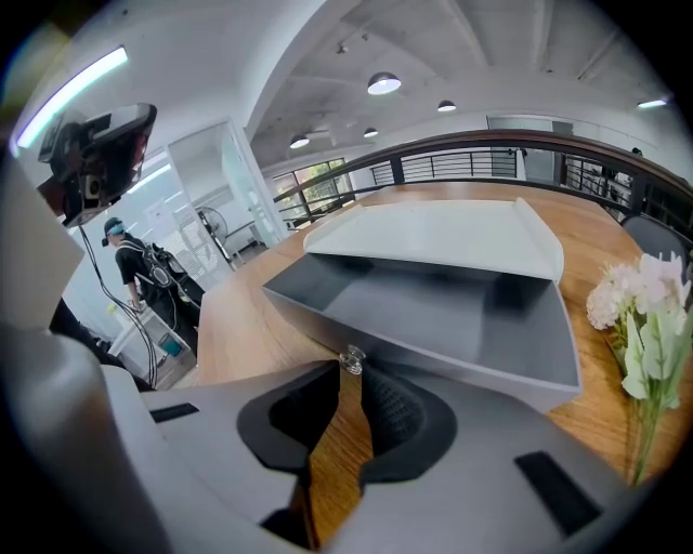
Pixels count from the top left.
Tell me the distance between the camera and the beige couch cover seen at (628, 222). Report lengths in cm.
not in frame

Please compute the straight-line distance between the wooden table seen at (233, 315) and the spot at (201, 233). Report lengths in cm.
256.8

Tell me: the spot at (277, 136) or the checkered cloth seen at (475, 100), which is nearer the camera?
not in view

